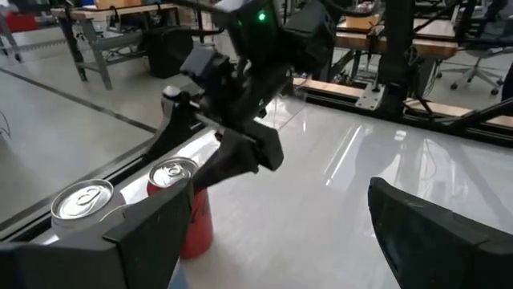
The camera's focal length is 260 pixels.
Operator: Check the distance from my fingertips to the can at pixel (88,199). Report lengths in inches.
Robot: About 9.3 in from the can at pixel (88,199).
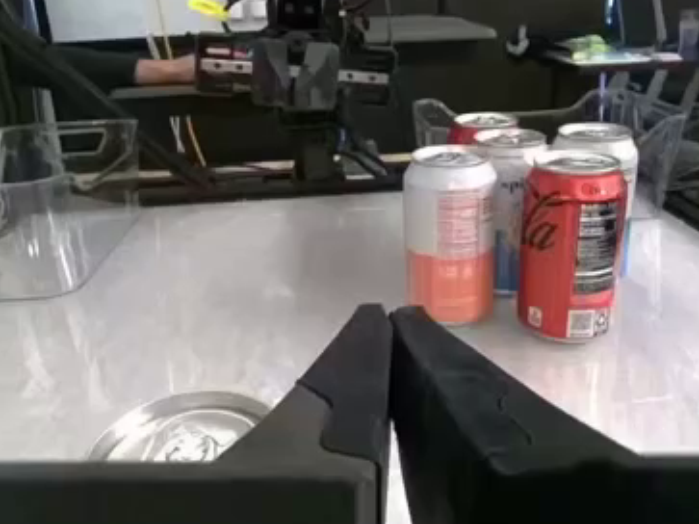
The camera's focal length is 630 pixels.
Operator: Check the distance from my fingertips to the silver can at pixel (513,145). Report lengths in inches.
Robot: About 14.8 in from the silver can at pixel (513,145).
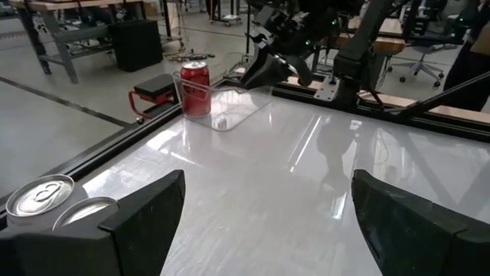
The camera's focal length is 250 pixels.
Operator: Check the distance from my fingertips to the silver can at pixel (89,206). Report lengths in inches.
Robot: About 8.2 in from the silver can at pixel (89,206).
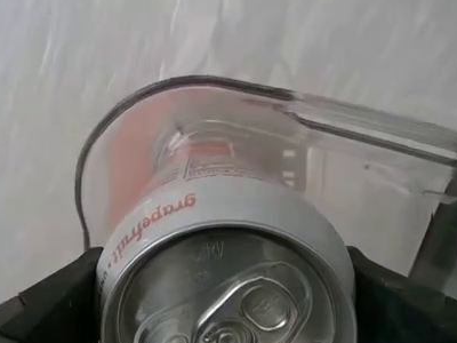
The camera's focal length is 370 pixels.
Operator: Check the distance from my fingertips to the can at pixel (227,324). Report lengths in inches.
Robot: About 1.1 in from the can at pixel (227,324).
